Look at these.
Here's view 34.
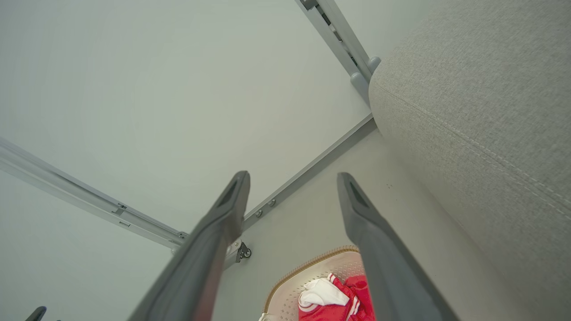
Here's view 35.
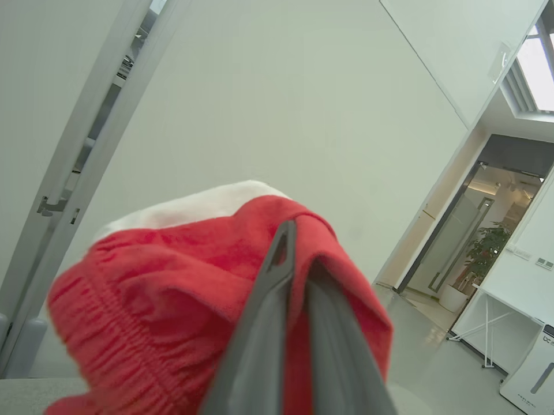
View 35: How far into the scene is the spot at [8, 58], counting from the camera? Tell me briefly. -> Estimated at 42.4 cm.
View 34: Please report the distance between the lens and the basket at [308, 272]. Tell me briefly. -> Close to 47.7 cm.
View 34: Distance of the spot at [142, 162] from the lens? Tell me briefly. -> Depth: 75.9 cm.
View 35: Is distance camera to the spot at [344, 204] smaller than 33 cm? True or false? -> False.
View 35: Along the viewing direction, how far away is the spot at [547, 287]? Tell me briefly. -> 238.1 cm from the camera.
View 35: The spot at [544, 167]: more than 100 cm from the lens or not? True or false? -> True.
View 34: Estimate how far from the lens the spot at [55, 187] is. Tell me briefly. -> The depth is 67.8 cm.
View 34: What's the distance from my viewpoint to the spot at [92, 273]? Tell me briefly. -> 60.7 cm from the camera.
